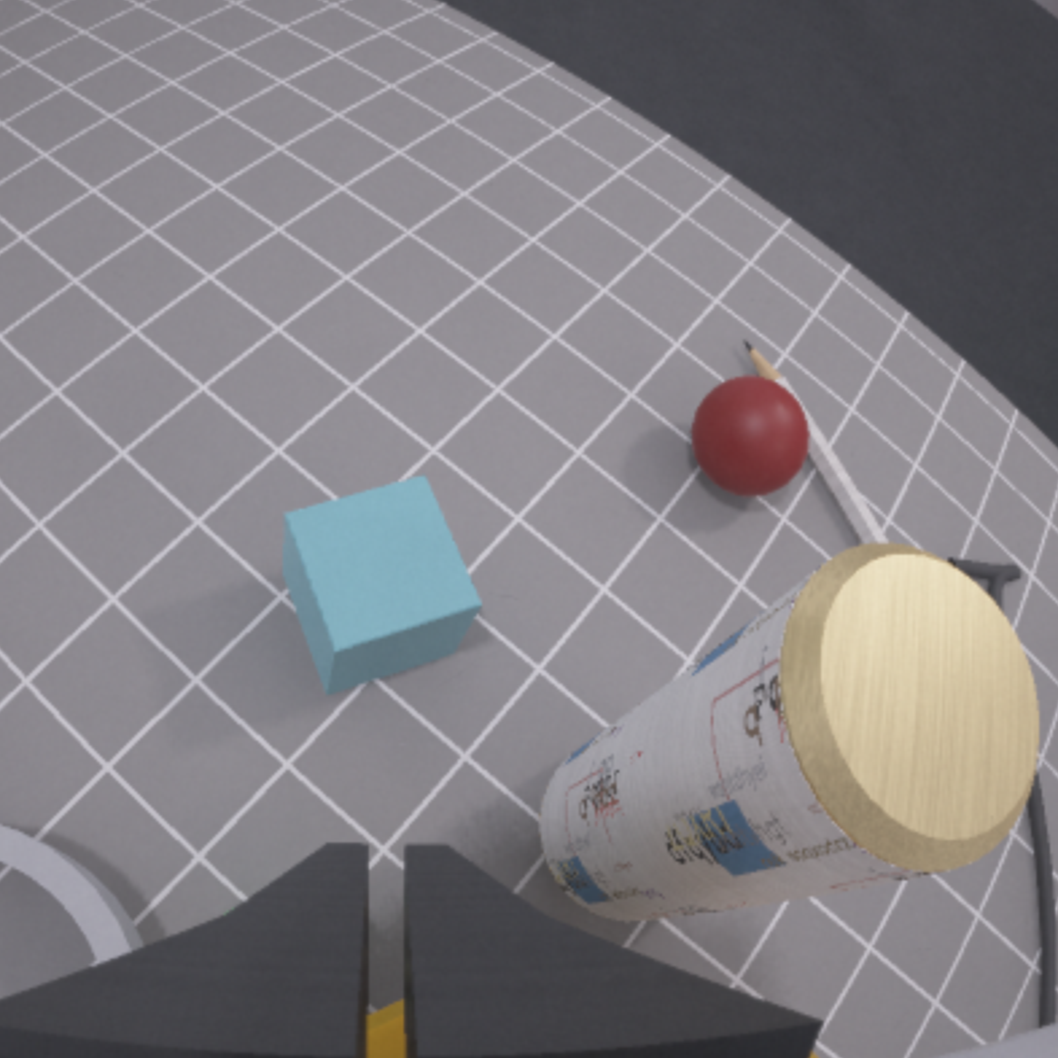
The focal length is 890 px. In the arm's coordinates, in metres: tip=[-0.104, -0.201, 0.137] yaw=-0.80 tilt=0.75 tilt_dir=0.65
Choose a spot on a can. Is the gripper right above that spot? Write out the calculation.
Can: at (808, 752)
Spot straight below the gripper: (338, 909)
Gap right in the image ≈ 0.057 m
Gap up in the image ≈ 0.014 m
Image right, in the arm's axes = (cos(yaw), sin(yaw)) = (cos(-0.80), sin(-0.80)) = (0.697, -0.717)
Image up, in the arm's axes = (-sin(yaw), cos(yaw)) = (0.717, 0.697)
Move = gap right × image right + gap up × image up = 0.057 × (0.697, -0.717) + 0.014 × (0.717, 0.697) = (0.050, -0.031) m
Goal = tip + move = (-0.104, -0.201) + (0.050, -0.031) = (-0.054, -0.232) m
Length of the move = √(0.050² + (-0.031)²) = 0.059 m
Lined up (within 0.02 m)? 0.059 ≥ 0.02, so no
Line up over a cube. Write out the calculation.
Cube: at (378, 582)
Spot straight below the gripper: (338, 909)
Gap right in the image ≈ 0.007 m
Gap up in the image ≈ 0.076 m
Image right, in the arm's axes = (cos(yaw), sin(yaw)) = (cos(-0.80), sin(-0.80)) = (0.697, -0.717)
Image up, in the arm's axes = (-sin(yaw), cos(yaw)) = (0.717, 0.697)
Move = gap right × image right + gap up × image up = 0.007 × (0.697, -0.717) + 0.076 × (0.717, 0.697) = (0.059, 0.048) m
Goal = tip + move = (-0.104, -0.201) + (0.059, 0.048) = (-0.045, -0.153) m
Length of the move = √(0.059² + 0.048²) = 0.076 m
Lined up before moving (within 0.02 m)? 0.076 ≥ 0.02, so no
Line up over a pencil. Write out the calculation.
Pencil: at (830, 467)
Spot straight below the gripper: (338, 909)
Gap right in the image ≈ 0.170 m
Gap up in the image ≈ 0.143 m
Image right, in the arm's axes = (cos(yaw), sin(yaw)) = (cos(-0.80), sin(-0.80)) = (0.697, -0.717)
Image up, in the arm's axes = (-sin(yaw), cos(yaw)) = (0.717, 0.697)
Move = gap right × image right + gap up × image up = 0.170 × (0.697, -0.717) + 0.143 × (0.717, 0.697) = (0.221, -0.022) m
Goal = tip + move = (-0.104, -0.201) + (0.221, -0.022) = (0.117, -0.223) m
Length of the move = √(0.221² + (-0.022)²) = 0.222 m
Lined up before moving (within 0.02 m)? 0.222 ≥ 0.02, so no
